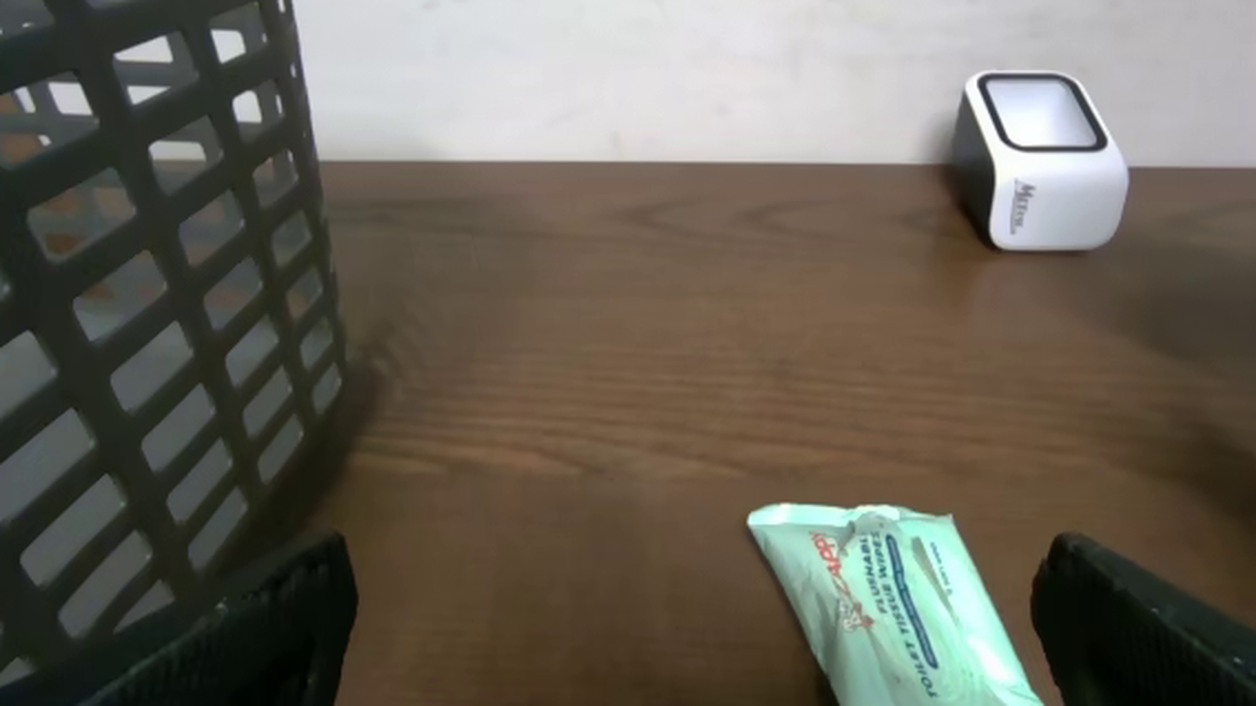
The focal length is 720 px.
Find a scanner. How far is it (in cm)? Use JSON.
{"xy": [1042, 160], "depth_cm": 44.8}
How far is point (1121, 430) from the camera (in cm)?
34.5
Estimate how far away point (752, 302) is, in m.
0.43
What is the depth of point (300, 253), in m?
0.26
